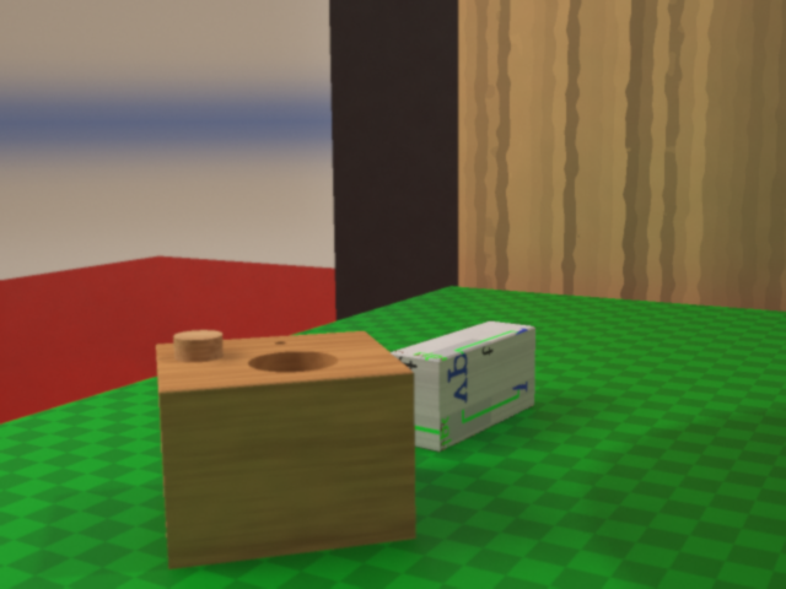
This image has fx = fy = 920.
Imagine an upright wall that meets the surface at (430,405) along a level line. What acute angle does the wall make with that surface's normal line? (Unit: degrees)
90
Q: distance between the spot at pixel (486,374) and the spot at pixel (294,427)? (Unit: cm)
13.9
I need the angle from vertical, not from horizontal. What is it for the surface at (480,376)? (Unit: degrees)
0
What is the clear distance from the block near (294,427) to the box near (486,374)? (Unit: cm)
3.1
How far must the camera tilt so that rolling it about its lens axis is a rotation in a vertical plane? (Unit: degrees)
9
